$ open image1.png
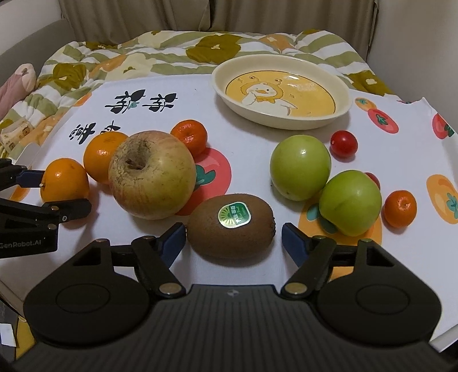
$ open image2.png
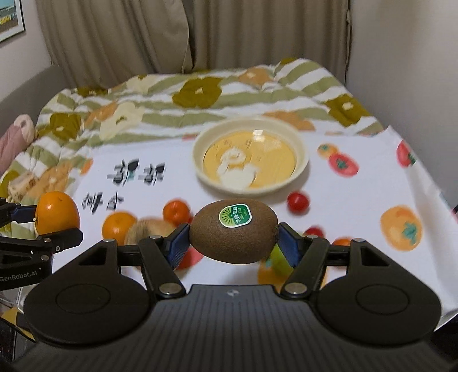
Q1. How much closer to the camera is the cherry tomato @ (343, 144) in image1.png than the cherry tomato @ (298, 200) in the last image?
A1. 75 millimeters

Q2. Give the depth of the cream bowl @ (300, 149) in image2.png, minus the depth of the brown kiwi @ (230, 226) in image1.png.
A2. 230 millimeters

